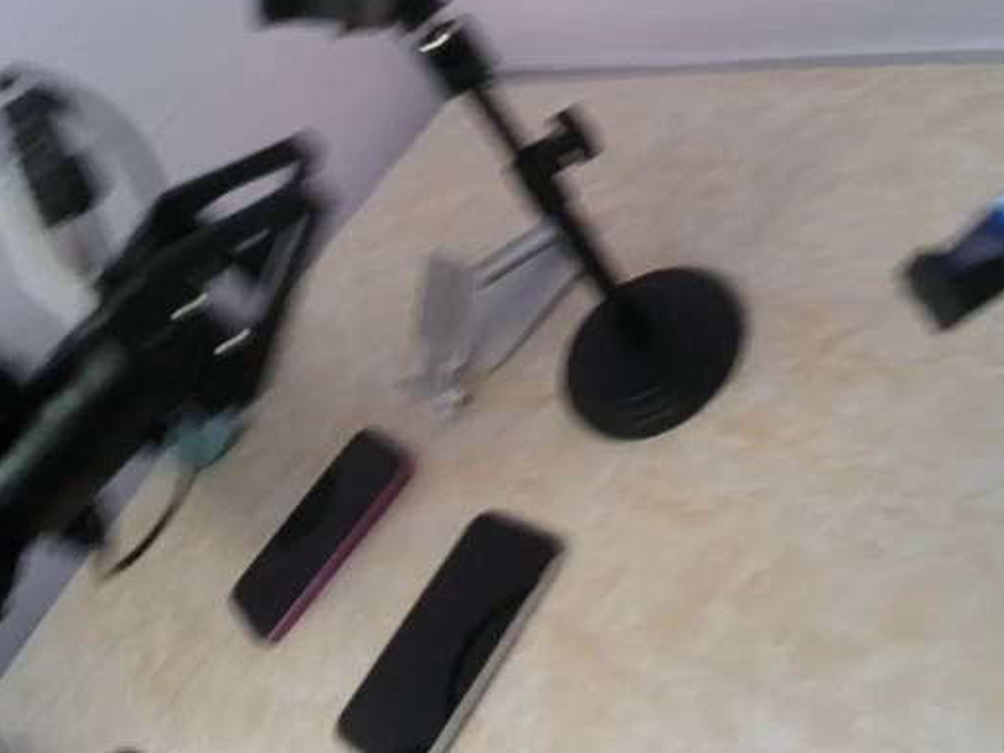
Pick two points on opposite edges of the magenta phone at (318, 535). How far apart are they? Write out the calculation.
Real span ≈ 14.7 cm
Edge pixels: (248, 625), (392, 442)
Span in pixels = sqrt((392 - 248)^2 + (625 - 442)^2) = 233 px
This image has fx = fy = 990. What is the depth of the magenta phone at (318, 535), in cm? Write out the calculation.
Distance from the camera = focal length * real span / span in pixels = 990 * 14.7 / 233 = 62.5 cm
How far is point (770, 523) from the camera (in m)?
0.44
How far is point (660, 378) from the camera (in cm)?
52.2
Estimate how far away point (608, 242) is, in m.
0.66
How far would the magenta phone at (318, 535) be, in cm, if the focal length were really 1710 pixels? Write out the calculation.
Distance from the camera = focal length * real span / span in pixels = 1710 * 14.7 / 233 = 107.9 cm
